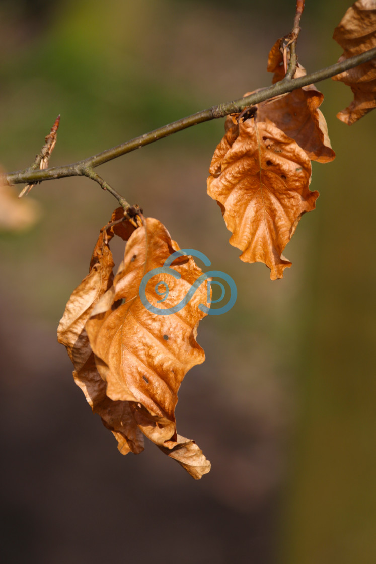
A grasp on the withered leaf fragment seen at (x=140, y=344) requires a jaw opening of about 3.9 centimeters.
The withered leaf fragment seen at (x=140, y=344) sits 17.9 centimeters from the camera.
